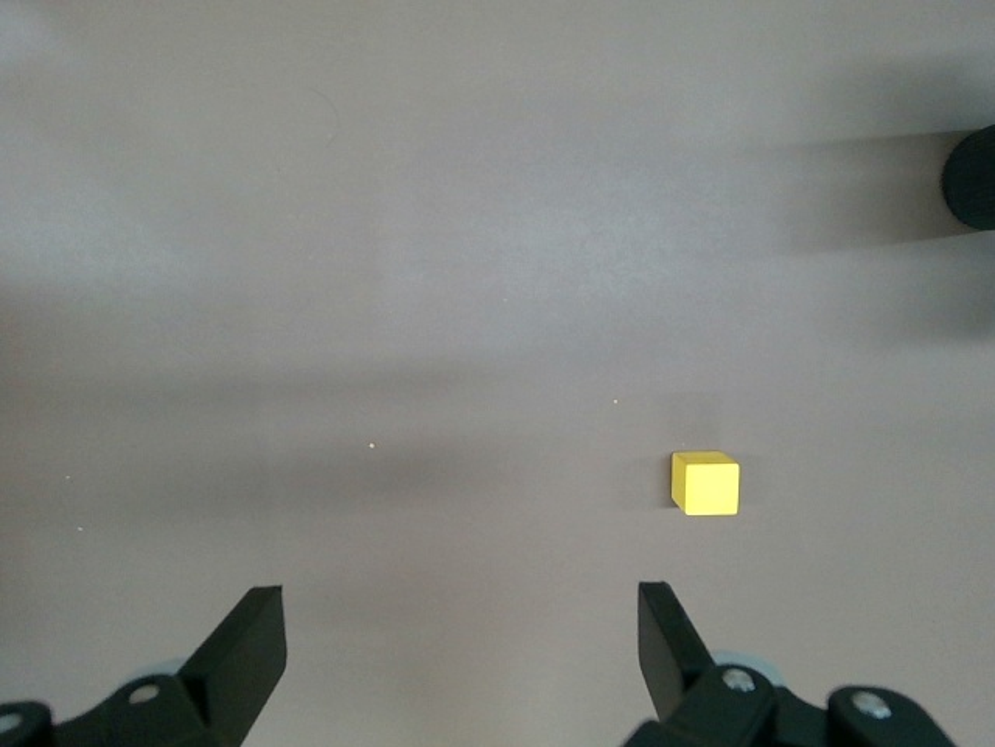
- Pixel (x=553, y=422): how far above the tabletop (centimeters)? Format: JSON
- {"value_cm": 0.0}
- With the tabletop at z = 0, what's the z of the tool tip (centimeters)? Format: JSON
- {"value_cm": 43.4}
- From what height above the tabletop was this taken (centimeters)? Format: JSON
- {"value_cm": 58.9}
